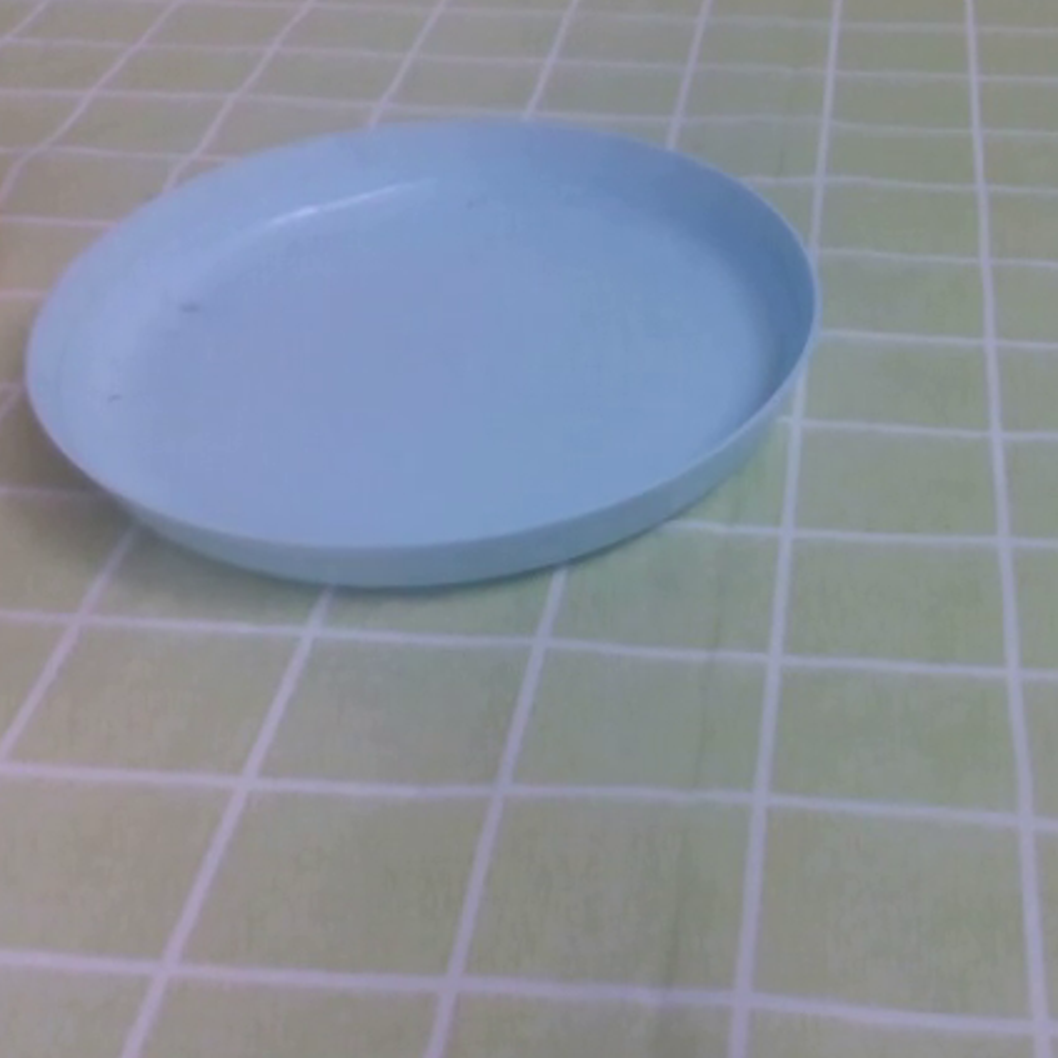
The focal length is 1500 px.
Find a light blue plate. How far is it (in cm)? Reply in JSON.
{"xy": [411, 331], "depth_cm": 38.0}
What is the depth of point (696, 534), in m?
0.332
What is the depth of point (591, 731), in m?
0.290
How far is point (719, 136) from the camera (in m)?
0.463
